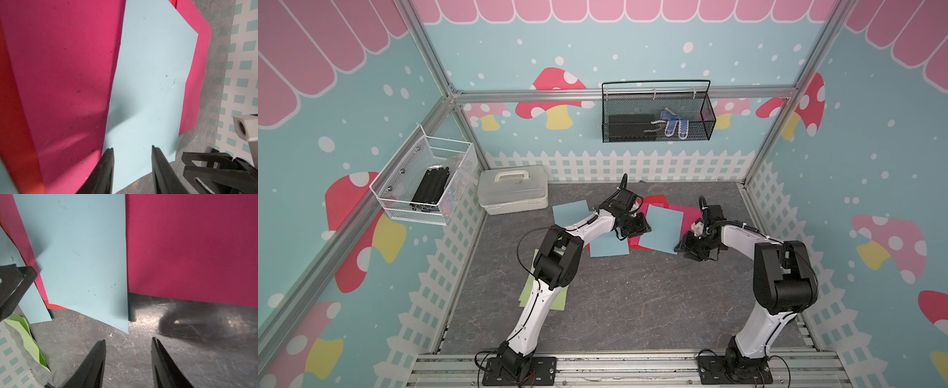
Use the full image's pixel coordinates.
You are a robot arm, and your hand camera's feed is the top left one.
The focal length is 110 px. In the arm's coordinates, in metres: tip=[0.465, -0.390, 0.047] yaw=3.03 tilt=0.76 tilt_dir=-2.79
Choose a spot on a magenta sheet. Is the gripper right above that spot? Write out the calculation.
Magenta sheet: pixel (58, 67)
Spot straight below the gripper: (116, 142)
Offset right in the picture ≈ -0.045 m
Offset up in the picture ≈ 0.069 m
Picture right, in the arm's axes = (cos(yaw), sin(yaw)) = (cos(3.03), sin(3.03)) = (-0.994, 0.111)
Picture up, in the arm's axes = (-sin(yaw), cos(yaw)) = (-0.111, -0.994)
Move = offset right · picture right + offset up · picture up = -0.045 · (-0.994, 0.111) + 0.069 · (-0.111, -0.994) = (0.037, -0.074) m
New position = tip + move = (0.465, -0.390) + (0.037, -0.074) = (0.502, -0.464) m
Length of the move = √(0.037² + (-0.074)²) = 0.083 m
Lined up (within 0.02 m)? 0.083 ≥ 0.02, so no
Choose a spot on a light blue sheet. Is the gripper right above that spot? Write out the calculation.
Light blue sheet: pixel (150, 67)
Spot straight below the gripper: (116, 142)
Offset right in the picture ≈ 0.045 m
Offset up in the picture ≈ 0.073 m
Picture right, in the arm's axes = (cos(yaw), sin(yaw)) = (cos(3.03), sin(3.03)) = (-0.994, 0.111)
Picture up, in the arm's axes = (-sin(yaw), cos(yaw)) = (-0.111, -0.994)
Move = offset right · picture right + offset up · picture up = 0.045 · (-0.994, 0.111) + 0.073 · (-0.111, -0.994) = (-0.053, -0.068) m
New position = tip + move = (0.465, -0.390) + (-0.053, -0.068) = (0.412, -0.458) m
Length of the move = √((-0.053)² + (-0.068)²) = 0.086 m
Lined up (within 0.02 m)? 0.086 ≥ 0.02, so no
